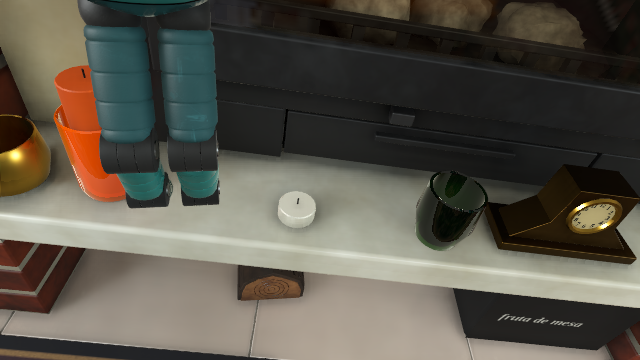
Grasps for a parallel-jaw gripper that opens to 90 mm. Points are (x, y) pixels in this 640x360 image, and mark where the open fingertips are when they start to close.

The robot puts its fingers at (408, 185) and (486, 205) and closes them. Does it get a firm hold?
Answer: Yes

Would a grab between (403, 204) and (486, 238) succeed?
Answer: Yes

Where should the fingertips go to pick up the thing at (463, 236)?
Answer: [[411, 193], [486, 231]]

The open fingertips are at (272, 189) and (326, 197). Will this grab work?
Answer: No

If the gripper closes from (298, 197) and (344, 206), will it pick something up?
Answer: No

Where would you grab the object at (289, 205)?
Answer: [[268, 207], [325, 216]]

